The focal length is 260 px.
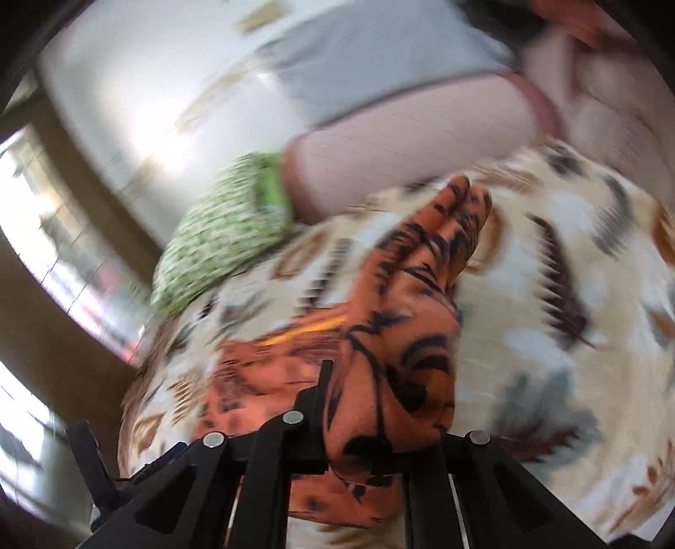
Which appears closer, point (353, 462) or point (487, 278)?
point (353, 462)

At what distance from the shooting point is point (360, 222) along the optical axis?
22.05 inches

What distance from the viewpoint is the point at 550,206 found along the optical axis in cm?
31.1

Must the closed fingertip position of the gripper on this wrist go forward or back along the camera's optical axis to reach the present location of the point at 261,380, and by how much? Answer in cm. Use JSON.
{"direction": "forward", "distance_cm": 20.0}

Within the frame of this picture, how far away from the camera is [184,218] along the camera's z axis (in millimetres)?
693

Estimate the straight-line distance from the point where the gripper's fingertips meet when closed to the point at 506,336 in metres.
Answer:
0.22

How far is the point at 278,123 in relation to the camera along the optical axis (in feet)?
2.47

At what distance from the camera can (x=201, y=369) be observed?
0.48 meters

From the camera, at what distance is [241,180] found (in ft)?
2.11

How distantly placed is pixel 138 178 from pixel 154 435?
119.9 cm

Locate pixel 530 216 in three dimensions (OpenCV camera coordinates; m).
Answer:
(0.304, -0.131, 0.323)

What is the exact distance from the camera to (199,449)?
2.54 inches

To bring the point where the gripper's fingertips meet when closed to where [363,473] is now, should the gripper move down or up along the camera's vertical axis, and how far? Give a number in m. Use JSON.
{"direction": "down", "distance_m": 0.020}

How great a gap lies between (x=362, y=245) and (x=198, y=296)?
20.57 inches

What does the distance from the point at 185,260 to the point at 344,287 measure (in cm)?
48.7

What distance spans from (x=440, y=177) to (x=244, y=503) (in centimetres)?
65.0

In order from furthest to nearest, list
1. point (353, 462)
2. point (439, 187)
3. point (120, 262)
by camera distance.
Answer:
point (120, 262), point (439, 187), point (353, 462)

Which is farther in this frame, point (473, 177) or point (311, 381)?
point (473, 177)

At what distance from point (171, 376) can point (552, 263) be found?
78.4cm

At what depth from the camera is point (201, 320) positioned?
2.054ft

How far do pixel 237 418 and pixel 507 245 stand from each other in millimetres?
448

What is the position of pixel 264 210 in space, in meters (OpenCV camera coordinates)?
(-0.198, -0.222, 0.617)

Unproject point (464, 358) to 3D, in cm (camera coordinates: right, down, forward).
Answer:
(13.4, 6.6, 25.7)

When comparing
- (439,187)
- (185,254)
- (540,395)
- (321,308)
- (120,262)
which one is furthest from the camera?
(120,262)

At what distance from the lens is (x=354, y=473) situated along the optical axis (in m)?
0.07

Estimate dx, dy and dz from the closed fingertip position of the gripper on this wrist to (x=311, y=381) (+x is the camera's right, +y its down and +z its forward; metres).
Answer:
(-0.037, 0.062, 0.168)
